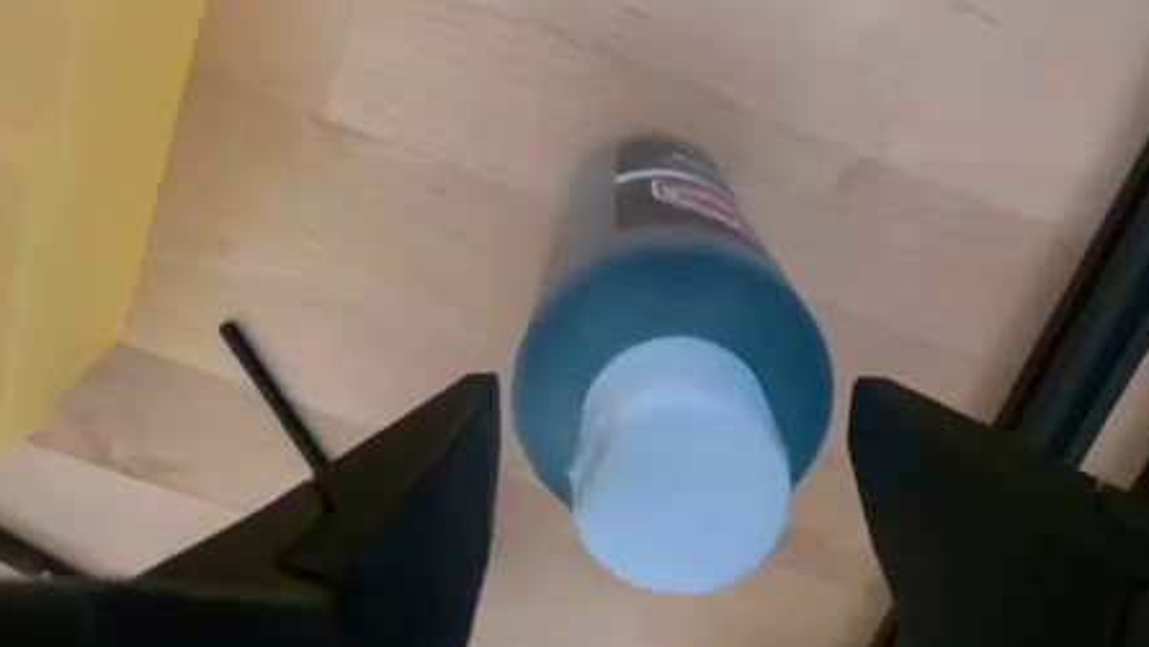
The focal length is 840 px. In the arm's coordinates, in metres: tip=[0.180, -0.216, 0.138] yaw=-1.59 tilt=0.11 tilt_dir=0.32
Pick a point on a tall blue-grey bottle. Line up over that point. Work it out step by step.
Tall blue-grey bottle: pixel (671, 369)
Where the gripper would land: (688, 412)
Offset right in the image ≈ -0.002 m
Offset up in the image ≈ 0.007 m
Image right, in the arm's axes = (cos(yaw), sin(yaw)) = (cos(-1.59), sin(-1.59)) = (-0.019, -1.000)
Image up, in the arm's axes = (-sin(yaw), cos(yaw)) = (1.000, -0.019)
Move = offset right · image right + offset up · image up = -0.002 · (-0.019, -1.000) + 0.007 · (1.000, -0.019) = (0.007, 0.002) m
New position = tip + move = (0.180, -0.216) + (0.007, 0.002) = (0.187, -0.214) m
Length of the move = √(0.007² + 0.002²) = 0.007 m
Lined up to begin with (within 0.02 m)? 0.007 < 0.02, so yes
